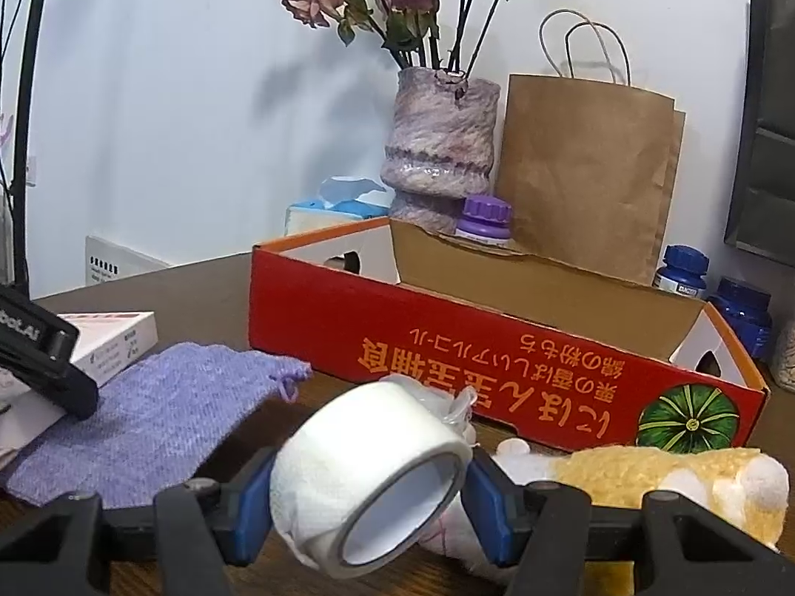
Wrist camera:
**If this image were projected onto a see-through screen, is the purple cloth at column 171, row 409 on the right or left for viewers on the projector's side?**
left

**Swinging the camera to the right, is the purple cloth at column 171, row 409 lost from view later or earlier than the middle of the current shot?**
earlier

